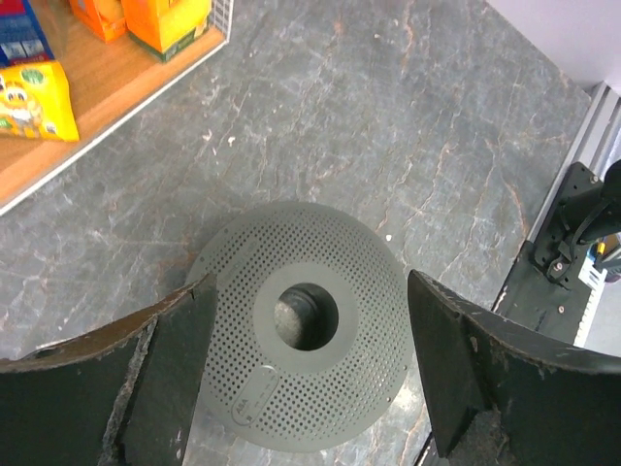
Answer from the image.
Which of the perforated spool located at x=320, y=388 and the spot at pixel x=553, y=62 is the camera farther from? That would be the spot at pixel x=553, y=62.
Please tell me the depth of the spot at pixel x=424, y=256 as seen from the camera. The depth is 43.8 cm.
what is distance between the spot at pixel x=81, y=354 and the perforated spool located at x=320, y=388 Around 24.9 cm, point to point.
